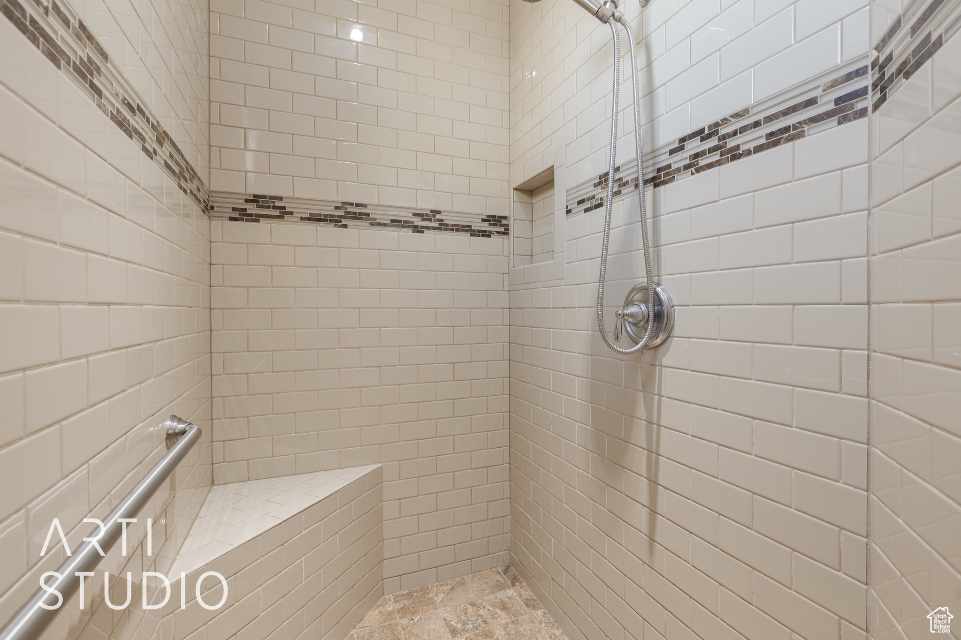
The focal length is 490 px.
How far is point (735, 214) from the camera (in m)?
0.958
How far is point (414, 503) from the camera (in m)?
1.710
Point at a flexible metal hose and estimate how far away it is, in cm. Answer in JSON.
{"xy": [609, 198], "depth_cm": 115.0}
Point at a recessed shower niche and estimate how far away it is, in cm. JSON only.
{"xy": [533, 220], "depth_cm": 185.6}
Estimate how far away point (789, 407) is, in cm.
86.7
